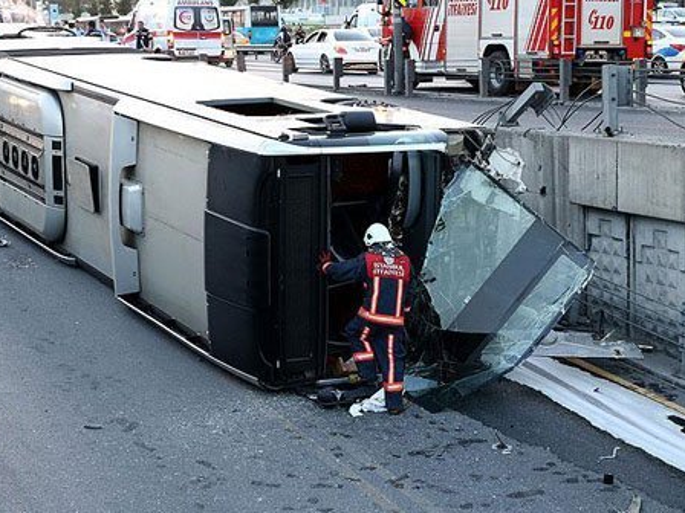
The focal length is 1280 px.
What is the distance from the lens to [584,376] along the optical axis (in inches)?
452

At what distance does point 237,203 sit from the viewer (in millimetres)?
10255

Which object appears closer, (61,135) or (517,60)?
(61,135)

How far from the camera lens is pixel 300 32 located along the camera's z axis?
6320cm

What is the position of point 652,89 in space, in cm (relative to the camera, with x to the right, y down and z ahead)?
(703, -380, 2907)

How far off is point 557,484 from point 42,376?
4.68 meters

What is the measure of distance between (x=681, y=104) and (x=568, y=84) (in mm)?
2418

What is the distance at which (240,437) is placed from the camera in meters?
9.51

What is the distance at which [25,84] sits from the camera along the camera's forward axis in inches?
616

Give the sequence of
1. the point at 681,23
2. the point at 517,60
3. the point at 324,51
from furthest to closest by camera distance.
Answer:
the point at 681,23 → the point at 324,51 → the point at 517,60

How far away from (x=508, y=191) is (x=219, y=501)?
3988 millimetres

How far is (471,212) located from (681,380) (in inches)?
98.6

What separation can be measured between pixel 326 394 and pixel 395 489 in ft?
6.30

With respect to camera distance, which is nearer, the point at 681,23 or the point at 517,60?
the point at 517,60

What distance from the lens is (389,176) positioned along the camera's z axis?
10795 mm

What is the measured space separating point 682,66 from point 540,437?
63.3 feet

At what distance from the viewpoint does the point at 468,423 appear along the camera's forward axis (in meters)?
9.98

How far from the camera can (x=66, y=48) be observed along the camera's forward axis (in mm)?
18008

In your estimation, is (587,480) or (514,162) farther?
(514,162)

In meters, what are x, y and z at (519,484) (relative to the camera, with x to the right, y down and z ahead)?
(1.19, 1.54, 8.63)

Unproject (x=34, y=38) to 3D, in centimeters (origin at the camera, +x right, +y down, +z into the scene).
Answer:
(-478, -338, 1990)

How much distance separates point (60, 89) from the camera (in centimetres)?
1447

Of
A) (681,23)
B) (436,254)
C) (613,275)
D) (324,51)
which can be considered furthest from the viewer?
(681,23)
